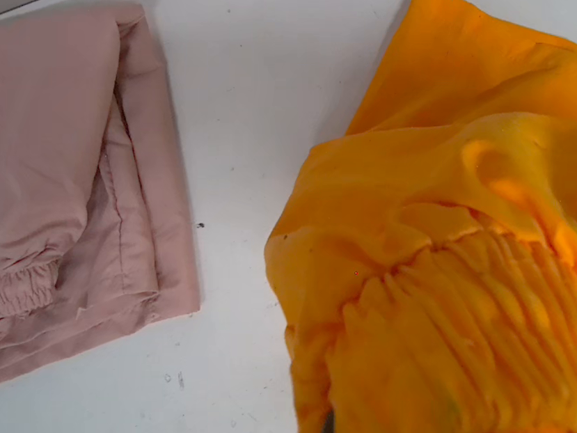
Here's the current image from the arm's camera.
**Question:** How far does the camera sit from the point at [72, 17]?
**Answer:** 0.410 metres

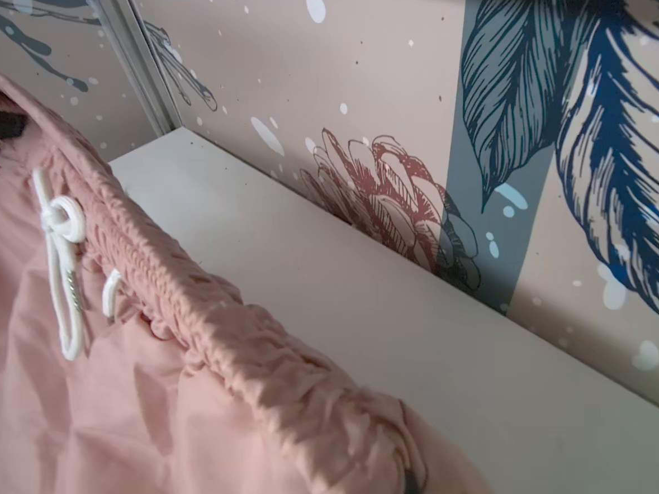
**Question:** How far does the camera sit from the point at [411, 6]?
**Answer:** 0.284 metres

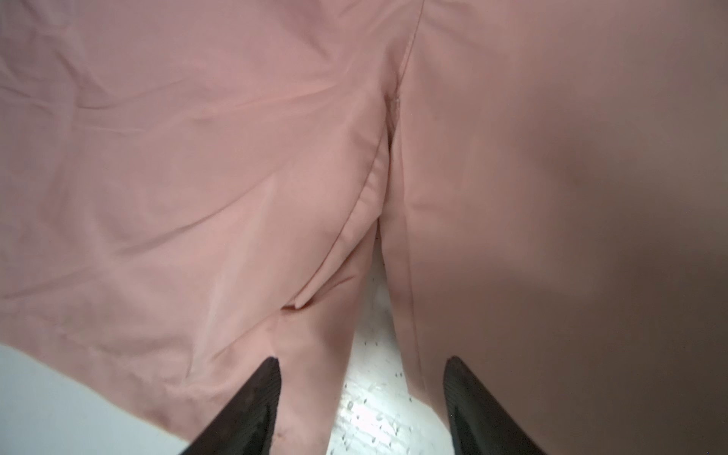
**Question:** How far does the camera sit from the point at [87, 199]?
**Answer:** 0.167 metres

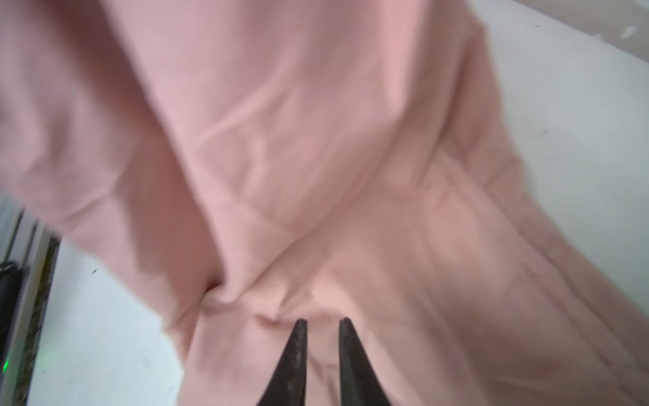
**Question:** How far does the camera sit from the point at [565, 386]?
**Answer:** 0.144 metres

